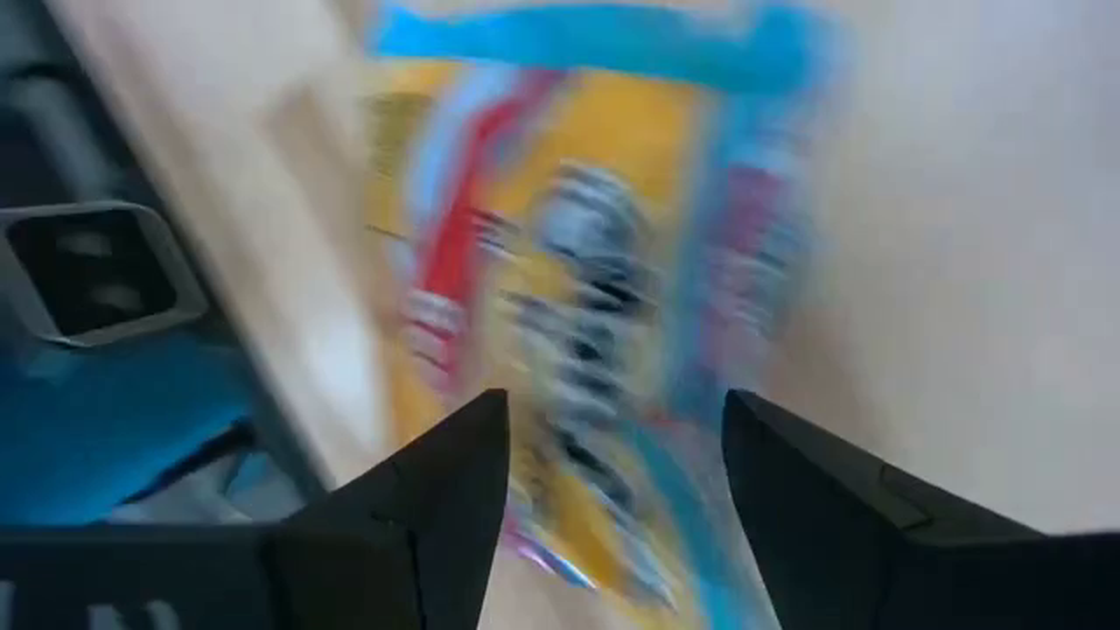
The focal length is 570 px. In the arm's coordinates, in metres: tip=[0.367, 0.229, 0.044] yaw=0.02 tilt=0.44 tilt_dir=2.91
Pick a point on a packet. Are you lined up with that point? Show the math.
Packet: pixel (585, 221)
Going straight down, the gripper lands at: (679, 353)
Gap right in the image ≈ -0.010 m
Gap up in the image ≈ 0.037 m
Image right, in the arm's axes = (cos(yaw), sin(yaw)) = (cos(0.02), sin(0.02)) = (1.000, 0.020)
Image up, in the arm's axes = (-sin(yaw), cos(yaw)) = (-0.020, 1.000)
Move = gap right × image right + gap up × image up = -0.010 × (1.000, 0.020) + 0.037 × (-0.020, 1.000) = (-0.011, 0.037) m
New position = tip + move = (0.367, 0.229) + (-0.011, 0.037) = (0.356, 0.266) m
Length of the move = √((-0.011)² + 0.037²) = 0.039 m
Lined up (within 0.02 m)? 0.039 ≥ 0.02, so no
